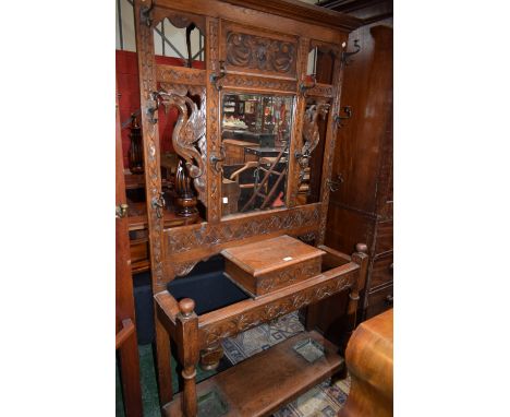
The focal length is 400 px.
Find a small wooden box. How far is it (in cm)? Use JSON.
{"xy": [271, 264], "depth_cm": 184.3}
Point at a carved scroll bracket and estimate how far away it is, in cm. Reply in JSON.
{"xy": [184, 129], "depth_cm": 170.2}
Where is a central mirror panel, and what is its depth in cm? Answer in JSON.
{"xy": [255, 151], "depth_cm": 201.0}
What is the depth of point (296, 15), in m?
1.809
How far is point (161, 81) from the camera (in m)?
1.592
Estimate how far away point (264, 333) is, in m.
2.809
